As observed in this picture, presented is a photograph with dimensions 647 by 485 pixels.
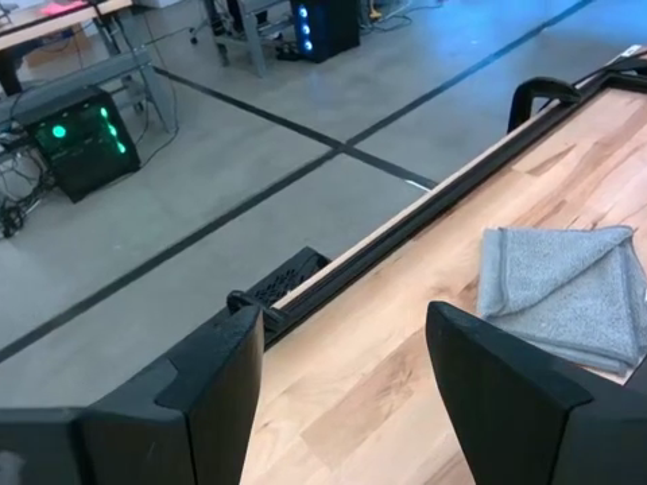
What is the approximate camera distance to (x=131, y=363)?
1.514 meters

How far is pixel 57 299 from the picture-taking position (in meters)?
1.827

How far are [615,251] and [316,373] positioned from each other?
33.6cm

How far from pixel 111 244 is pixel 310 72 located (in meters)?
2.001

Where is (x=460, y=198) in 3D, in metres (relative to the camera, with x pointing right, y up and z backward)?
(0.182, 0.059, -0.596)

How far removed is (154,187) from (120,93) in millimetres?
1041

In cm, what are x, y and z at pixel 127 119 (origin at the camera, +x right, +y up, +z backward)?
(-139.2, 87.3, -302.2)

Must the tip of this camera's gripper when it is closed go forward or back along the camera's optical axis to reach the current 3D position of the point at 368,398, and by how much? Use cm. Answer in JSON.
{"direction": "forward", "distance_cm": 29.0}

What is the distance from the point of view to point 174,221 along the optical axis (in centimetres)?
212.4

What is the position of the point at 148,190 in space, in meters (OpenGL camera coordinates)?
(-0.971, 0.288, -2.376)

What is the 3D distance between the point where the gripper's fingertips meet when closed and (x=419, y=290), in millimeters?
392

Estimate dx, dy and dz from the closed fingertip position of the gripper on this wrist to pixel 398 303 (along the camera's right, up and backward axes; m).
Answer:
(0.075, -0.046, -0.367)

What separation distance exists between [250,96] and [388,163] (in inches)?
55.75

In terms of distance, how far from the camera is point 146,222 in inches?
84.73

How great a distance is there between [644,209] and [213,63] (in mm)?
3822

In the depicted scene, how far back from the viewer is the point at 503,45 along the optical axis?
10.277 feet

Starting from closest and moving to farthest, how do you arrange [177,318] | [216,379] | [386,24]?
[216,379] → [177,318] → [386,24]

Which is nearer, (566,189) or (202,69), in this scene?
(566,189)

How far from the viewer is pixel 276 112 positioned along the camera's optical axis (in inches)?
112.30

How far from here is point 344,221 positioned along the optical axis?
1.922 metres

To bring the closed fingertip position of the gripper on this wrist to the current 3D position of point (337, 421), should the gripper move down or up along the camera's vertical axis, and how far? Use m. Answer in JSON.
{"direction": "down", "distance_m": 0.139}

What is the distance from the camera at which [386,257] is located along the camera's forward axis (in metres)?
0.531

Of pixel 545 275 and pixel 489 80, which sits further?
pixel 489 80

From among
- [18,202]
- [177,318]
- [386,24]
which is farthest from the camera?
[386,24]

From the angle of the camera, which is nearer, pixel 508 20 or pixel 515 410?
pixel 515 410

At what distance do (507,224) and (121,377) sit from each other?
1.396 metres

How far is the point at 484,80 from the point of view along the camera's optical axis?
276.8cm
